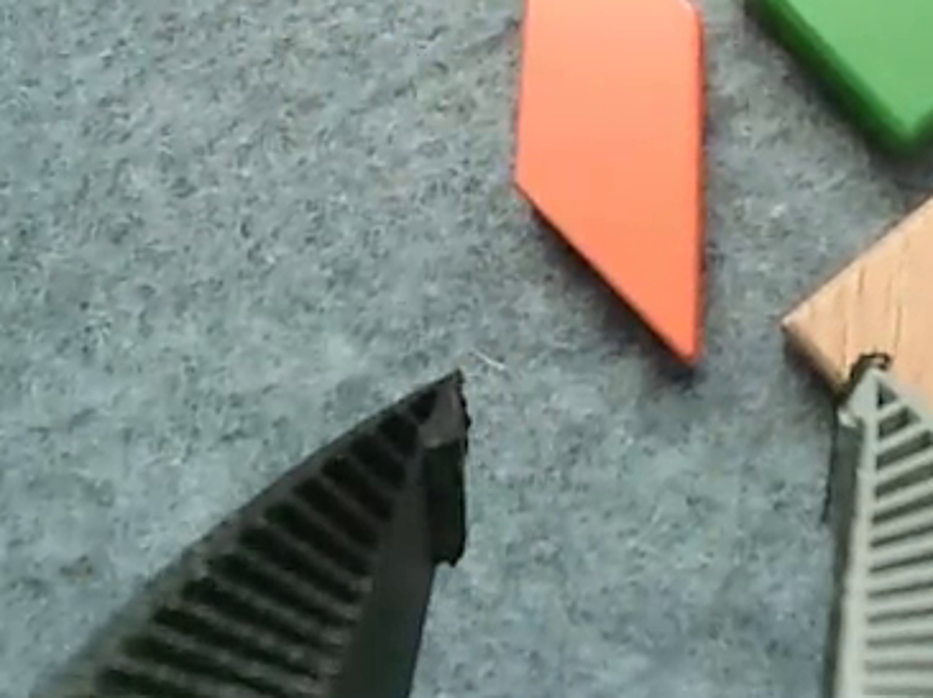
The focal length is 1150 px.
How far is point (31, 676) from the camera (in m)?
0.168
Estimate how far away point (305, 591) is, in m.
0.096
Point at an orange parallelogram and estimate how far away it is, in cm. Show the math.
Location: (607, 136)
Opposite edges: (520, 118), (701, 118)
Span in the image = 701 - 520 = 181 px
Physical span ≈ 2.5 cm
Depth = focal length × physical span / span in the image = 1150 × 2.5 / 181 = 15.9 cm
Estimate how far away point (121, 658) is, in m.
0.087
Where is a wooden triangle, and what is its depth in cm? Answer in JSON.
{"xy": [908, 302], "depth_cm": 14.6}
